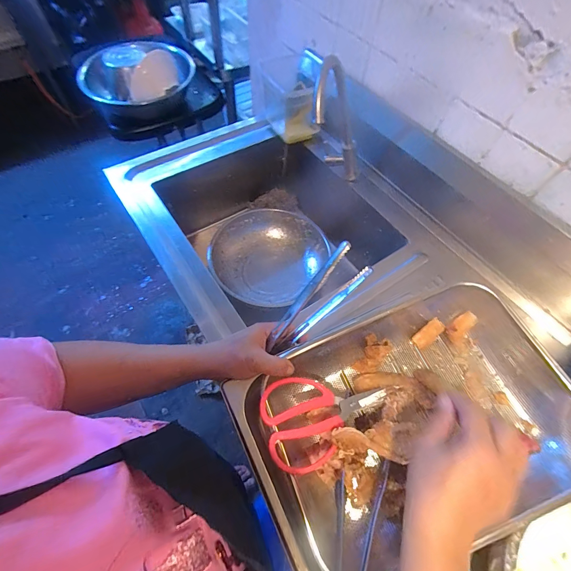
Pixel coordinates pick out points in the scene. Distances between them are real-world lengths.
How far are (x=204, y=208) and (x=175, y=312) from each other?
0.706 metres

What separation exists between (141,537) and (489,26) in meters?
0.756

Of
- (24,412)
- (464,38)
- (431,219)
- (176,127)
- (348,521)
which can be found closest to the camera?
(24,412)

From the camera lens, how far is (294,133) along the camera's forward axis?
79.8cm

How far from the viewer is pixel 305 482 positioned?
387mm

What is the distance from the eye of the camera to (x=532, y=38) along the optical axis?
0.447 metres

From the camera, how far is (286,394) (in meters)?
0.433

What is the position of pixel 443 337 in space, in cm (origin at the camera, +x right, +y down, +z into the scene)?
(22.8, 7.6, 43.9)

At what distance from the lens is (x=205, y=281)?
602 millimetres

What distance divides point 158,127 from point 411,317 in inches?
42.33

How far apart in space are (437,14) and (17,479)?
2.636ft

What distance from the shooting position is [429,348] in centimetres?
44.1

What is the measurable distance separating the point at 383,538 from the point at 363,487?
0.168 ft

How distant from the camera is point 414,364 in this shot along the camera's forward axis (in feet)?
1.440

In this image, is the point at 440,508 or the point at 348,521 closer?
the point at 440,508

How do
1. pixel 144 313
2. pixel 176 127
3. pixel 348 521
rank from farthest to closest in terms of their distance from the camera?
pixel 144 313 → pixel 176 127 → pixel 348 521

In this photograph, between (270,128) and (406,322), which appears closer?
(406,322)

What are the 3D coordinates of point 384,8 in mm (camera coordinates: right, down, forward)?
(195, -545, 598)

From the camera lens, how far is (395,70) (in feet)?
2.073

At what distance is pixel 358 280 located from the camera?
1.369 feet

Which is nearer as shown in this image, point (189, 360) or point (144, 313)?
point (189, 360)

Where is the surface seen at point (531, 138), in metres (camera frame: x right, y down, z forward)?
(0.409, -0.245, 0.506)

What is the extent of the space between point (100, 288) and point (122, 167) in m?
1.013
